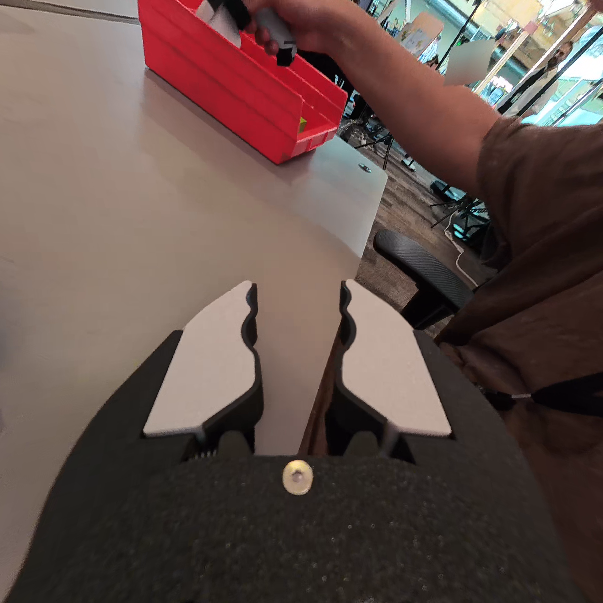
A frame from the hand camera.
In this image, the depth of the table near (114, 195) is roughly 24 cm.
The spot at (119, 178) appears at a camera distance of 26 cm.
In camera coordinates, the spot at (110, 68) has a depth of 36 cm.
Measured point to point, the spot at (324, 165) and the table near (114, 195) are 39 cm apart.
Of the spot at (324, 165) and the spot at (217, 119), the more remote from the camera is the spot at (324, 165).
